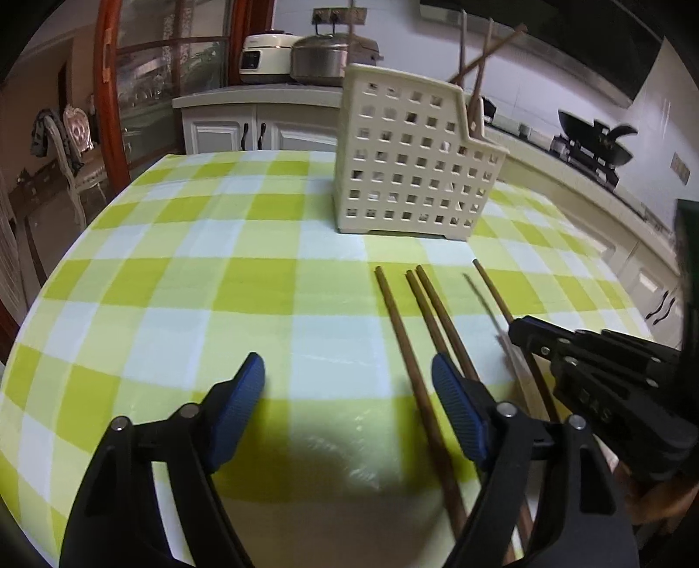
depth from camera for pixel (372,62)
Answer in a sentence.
Measured from the camera, pixel (372,62) is 69.0 centimeters away.
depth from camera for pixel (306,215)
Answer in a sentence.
Measured from the camera, pixel (306,215) is 25.9 centimeters away.
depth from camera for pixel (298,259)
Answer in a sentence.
Measured from the camera, pixel (298,259) is 21.2 centimeters away.
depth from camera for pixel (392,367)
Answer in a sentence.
Measured from the camera, pixel (392,367) is 15.5 centimeters away.
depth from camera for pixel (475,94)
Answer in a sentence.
Measured from the camera, pixel (475,94) is 20.6 centimeters away.
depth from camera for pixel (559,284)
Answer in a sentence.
Measured from the camera, pixel (559,284) is 24.1 centimeters away.
